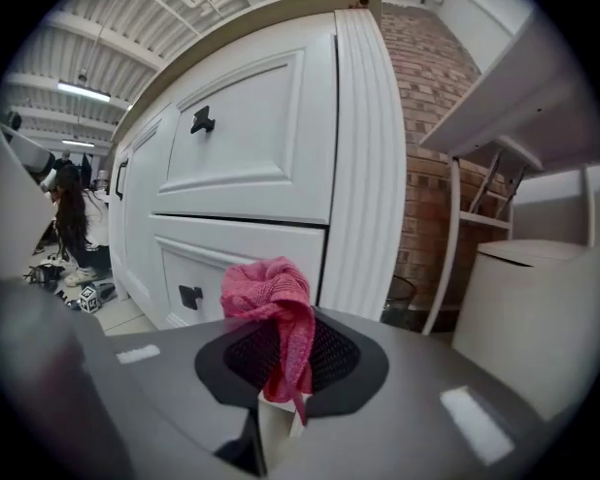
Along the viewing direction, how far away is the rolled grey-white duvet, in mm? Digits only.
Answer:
no rolled grey-white duvet visible
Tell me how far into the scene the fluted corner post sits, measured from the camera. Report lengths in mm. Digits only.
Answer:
94
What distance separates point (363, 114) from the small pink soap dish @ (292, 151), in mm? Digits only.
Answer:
can't see any small pink soap dish
